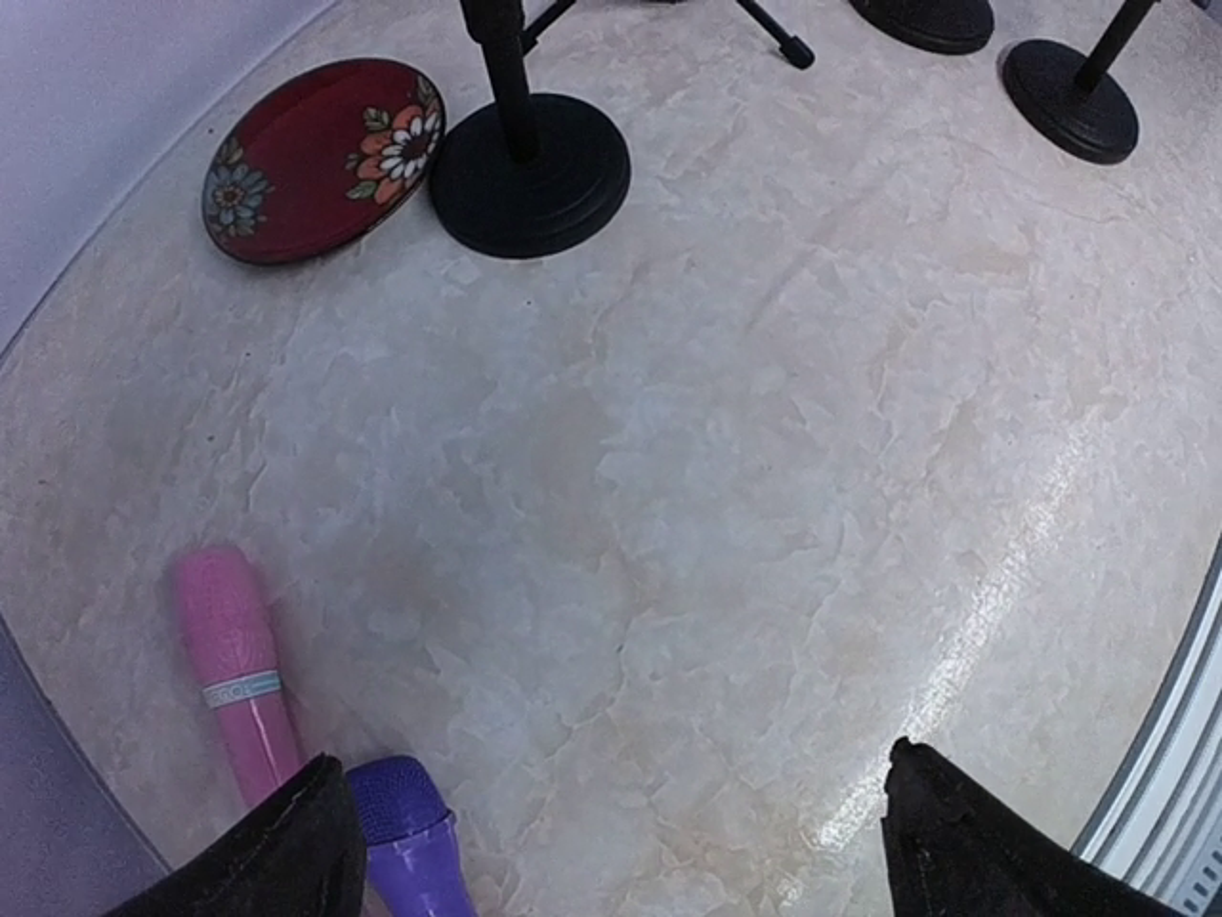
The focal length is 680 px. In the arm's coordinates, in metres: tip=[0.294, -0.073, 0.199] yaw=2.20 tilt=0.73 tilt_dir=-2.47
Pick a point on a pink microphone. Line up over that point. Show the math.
Pink microphone: at (222, 612)
Going straight down, the gripper lands at: (640, 697)
Error right in the image ≈ -0.180 m
Error up in the image ≈ 0.032 m
Image right, in the arm's axes = (cos(yaw), sin(yaw)) = (cos(2.20), sin(2.20)) = (-0.589, 0.808)
Image up, in the arm's axes = (-sin(yaw), cos(yaw)) = (-0.808, -0.589)
Move = error right * image right + error up * image up = -0.180 * (-0.589, 0.808) + 0.032 * (-0.808, -0.589) = (0.080, -0.164) m
New position = tip + move = (0.294, -0.073) + (0.080, -0.164) = (0.374, -0.237) m
Length of the move = sqrt(0.080^2 + (-0.164)^2) = 0.182 m
Lined up already (within 0.02 m)? 0.182 >= 0.02, so no
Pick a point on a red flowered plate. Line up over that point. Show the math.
Red flowered plate: at (333, 151)
Going straight down, the gripper lands at: (640, 697)
Error right in the image ≈ -0.174 m
Error up in the image ≈ 0.301 m
Image right, in the arm's axes = (cos(yaw), sin(yaw)) = (cos(2.20), sin(2.20)) = (-0.589, 0.808)
Image up, in the arm's axes = (-sin(yaw), cos(yaw)) = (-0.808, -0.589)
Move = error right * image right + error up * image up = -0.174 * (-0.589, 0.808) + 0.301 * (-0.808, -0.589) = (-0.141, -0.318) m
New position = tip + move = (0.294, -0.073) + (-0.141, -0.318) = (0.153, -0.391) m
Length of the move = sqrt((-0.141)^2 + (-0.318)^2) = 0.348 m
Lined up already (within 0.02 m)? 0.348 >= 0.02, so no
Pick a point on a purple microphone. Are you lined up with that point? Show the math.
Purple microphone: at (401, 807)
Going straight down, the gripper lands at: (640, 697)
Error right in the image ≈ -0.095 m
Error up in the image ≈ -0.044 m
Image right, in the arm's axes = (cos(yaw), sin(yaw)) = (cos(2.20), sin(2.20)) = (-0.589, 0.808)
Image up, in the arm's axes = (-sin(yaw), cos(yaw)) = (-0.808, -0.589)
Move = error right * image right + error up * image up = -0.095 * (-0.589, 0.808) + (-0.044) * (-0.808, -0.589) = (0.092, -0.051) m
New position = tip + move = (0.294, -0.073) + (0.092, -0.051) = (0.386, -0.124) m
Length of the move = sqrt(0.092^2 + (-0.051)^2) = 0.105 m
Lined up (within 0.02 m)? 0.105 >= 0.02, so no
